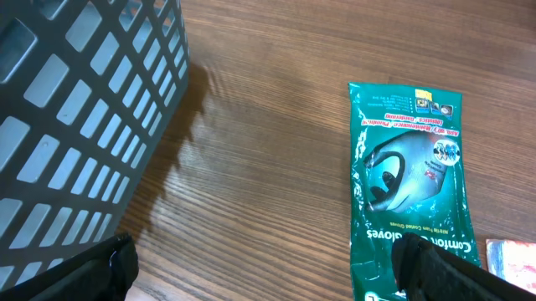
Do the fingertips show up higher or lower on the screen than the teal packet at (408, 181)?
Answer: lower
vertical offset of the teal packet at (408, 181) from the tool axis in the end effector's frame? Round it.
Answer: 9 cm down
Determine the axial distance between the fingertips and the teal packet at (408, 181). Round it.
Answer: 18 cm
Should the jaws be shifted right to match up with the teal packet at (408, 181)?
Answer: yes
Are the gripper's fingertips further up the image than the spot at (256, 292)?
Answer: yes
